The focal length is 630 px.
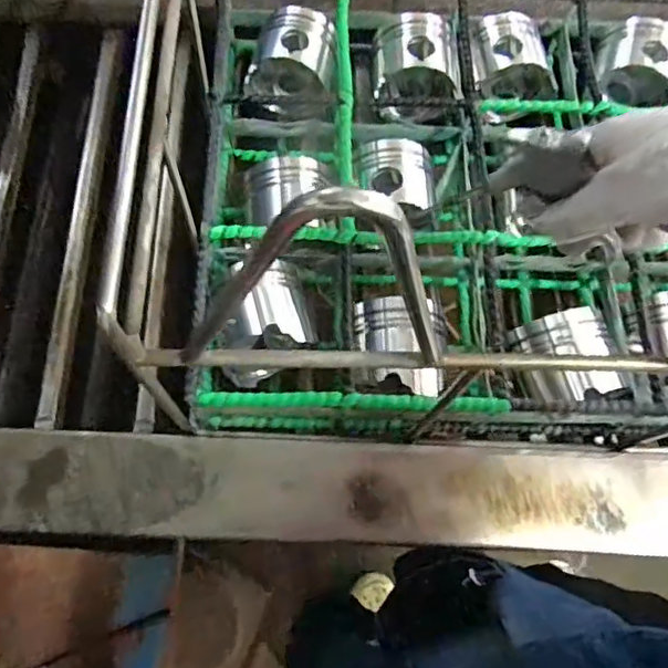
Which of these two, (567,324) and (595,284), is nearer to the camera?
(567,324)

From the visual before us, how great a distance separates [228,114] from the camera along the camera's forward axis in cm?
71.3

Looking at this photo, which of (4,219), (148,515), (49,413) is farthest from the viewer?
(4,219)

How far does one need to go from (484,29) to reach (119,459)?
23.57 inches

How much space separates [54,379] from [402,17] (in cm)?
54.1

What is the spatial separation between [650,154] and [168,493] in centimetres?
43.7

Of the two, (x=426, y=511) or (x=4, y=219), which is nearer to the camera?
(x=426, y=511)

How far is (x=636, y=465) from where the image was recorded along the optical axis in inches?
23.24

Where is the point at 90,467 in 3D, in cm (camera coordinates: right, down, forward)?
(-21.6, 11.8, 54.7)

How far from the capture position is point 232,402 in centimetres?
50.9

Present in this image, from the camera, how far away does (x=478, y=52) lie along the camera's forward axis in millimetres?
679

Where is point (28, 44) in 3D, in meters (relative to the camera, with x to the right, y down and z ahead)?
(-0.381, -0.360, 0.743)

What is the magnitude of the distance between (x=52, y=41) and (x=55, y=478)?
545 millimetres

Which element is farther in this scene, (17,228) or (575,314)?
(17,228)

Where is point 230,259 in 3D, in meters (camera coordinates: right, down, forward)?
(-0.100, -0.072, 0.596)

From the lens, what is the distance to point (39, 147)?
2.532 feet

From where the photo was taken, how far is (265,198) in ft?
2.02

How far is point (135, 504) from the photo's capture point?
1.773 feet

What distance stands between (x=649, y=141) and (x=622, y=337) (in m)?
0.30

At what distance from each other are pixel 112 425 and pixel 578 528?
0.48 metres

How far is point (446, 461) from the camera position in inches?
22.65

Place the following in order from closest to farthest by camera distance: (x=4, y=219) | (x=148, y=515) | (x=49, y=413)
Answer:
1. (x=148, y=515)
2. (x=49, y=413)
3. (x=4, y=219)

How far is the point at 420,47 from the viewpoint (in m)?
0.66
